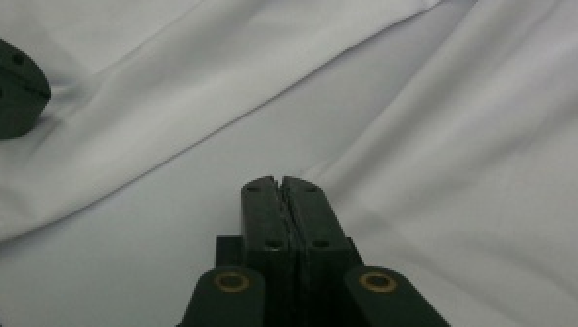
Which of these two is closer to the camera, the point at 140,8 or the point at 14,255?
the point at 14,255

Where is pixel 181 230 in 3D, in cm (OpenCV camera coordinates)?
(-3.0, 1.8, 11.5)

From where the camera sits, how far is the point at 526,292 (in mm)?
117

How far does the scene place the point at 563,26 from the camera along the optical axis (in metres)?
0.155

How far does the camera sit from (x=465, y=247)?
0.394 ft

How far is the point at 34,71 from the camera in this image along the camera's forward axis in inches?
4.32

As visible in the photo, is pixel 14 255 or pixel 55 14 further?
pixel 55 14

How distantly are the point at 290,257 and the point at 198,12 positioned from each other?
4.07 inches

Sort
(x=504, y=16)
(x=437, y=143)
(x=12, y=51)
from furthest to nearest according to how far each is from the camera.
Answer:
1. (x=504, y=16)
2. (x=437, y=143)
3. (x=12, y=51)

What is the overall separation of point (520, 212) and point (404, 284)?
7.4 centimetres

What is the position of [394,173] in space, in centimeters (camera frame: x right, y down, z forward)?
(3.0, 0.3, 12.8)

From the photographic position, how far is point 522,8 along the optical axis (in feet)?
0.516

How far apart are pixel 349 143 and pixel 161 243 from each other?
0.062m

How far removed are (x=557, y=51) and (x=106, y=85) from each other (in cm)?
14.7

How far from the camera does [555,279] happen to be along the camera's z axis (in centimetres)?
11.9

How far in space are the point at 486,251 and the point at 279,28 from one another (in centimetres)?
9.3

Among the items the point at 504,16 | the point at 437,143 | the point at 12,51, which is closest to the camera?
the point at 12,51

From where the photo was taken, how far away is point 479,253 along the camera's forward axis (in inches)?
4.72

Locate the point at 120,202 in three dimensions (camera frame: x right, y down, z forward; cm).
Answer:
(-4.8, 1.1, 11.7)

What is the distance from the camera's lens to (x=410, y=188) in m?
0.126

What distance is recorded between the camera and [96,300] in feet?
0.345
